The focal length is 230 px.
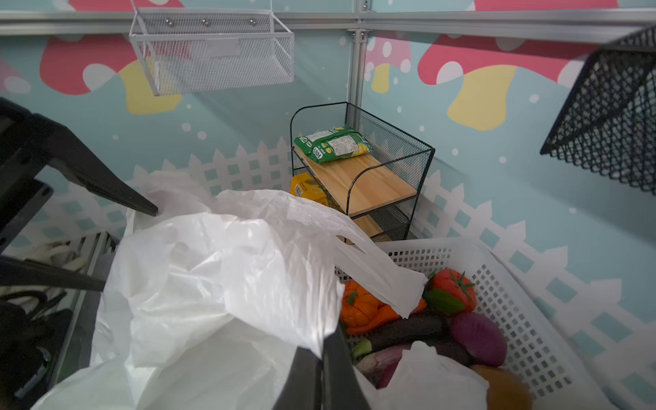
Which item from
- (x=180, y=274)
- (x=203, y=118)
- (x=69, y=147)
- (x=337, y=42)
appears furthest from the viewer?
(x=337, y=42)

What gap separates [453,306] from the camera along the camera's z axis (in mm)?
374

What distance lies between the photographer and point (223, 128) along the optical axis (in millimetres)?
598

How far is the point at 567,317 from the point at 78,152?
25.40 inches

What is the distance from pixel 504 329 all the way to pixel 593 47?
0.38 meters

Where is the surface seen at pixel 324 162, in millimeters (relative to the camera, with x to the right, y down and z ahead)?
(4, -73, 524)

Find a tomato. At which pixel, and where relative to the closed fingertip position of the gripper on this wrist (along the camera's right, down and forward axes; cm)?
(453, 288), offset (22.1, 9.4, 29.1)

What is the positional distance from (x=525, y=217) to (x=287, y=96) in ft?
1.91

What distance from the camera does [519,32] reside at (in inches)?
12.40

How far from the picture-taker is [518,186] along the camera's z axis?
39.3cm

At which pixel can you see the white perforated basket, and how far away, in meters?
[532, 319], 0.323 meters

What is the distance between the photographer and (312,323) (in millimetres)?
79

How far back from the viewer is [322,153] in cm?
50.7

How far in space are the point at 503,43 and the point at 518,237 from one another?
1.005 ft

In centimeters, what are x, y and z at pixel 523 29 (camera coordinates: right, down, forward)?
(27.3, -21.2, 31.2)

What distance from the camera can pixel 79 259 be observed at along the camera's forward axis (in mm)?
517

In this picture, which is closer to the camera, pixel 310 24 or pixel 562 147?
pixel 562 147

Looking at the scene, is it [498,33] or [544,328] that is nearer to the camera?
[544,328]

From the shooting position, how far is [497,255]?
17.72 inches
